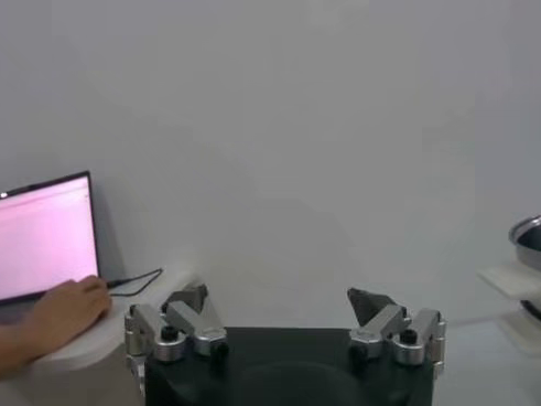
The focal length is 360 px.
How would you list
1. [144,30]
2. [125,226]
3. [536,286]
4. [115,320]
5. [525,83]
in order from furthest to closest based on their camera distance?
[125,226] → [144,30] → [525,83] → [115,320] → [536,286]

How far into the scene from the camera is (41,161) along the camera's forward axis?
785 millimetres

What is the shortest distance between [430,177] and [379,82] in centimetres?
19.1

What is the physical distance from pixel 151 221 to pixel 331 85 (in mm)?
448

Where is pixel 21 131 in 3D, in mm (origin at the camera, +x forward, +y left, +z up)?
(784, 549, 156)

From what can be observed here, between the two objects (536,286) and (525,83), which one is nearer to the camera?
(536,286)

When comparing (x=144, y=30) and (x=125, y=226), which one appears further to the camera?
(x=125, y=226)

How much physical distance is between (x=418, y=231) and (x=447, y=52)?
1.025ft

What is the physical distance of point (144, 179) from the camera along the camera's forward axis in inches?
29.40

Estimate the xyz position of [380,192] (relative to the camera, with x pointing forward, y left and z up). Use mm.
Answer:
(667, -202, 19)

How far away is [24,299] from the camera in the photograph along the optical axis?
736mm

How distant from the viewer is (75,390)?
0.811 metres

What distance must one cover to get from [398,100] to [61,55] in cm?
68.4

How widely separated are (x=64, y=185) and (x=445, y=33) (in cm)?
77.6

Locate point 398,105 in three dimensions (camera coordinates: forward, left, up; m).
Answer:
(0.644, -0.226, 0.172)

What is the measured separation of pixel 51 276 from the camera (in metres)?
0.727

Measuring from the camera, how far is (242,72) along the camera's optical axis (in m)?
0.685

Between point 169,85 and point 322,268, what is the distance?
468 millimetres

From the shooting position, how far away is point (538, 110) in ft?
1.988

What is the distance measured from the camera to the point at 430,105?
24.99 inches

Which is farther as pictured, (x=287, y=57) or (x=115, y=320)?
(x=287, y=57)

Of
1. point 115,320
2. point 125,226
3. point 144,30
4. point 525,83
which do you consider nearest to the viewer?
point 115,320

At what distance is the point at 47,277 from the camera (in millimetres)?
729
